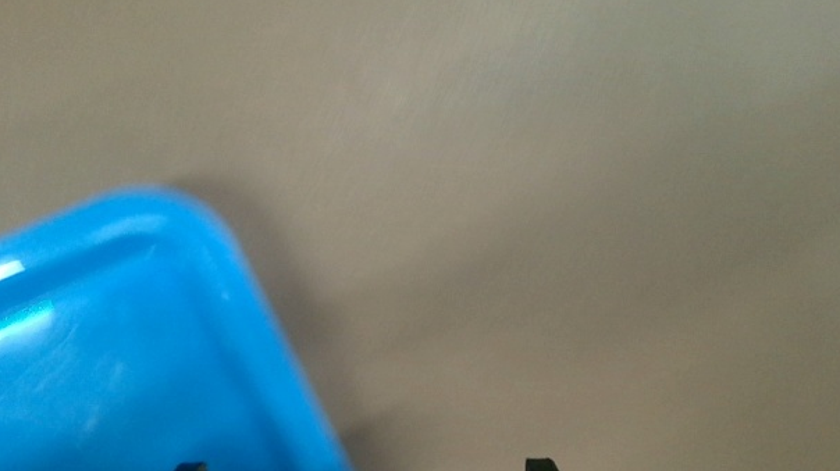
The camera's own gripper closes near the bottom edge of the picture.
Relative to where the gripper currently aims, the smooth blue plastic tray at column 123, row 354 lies 11 centimeters to the left and 2 centimeters up.
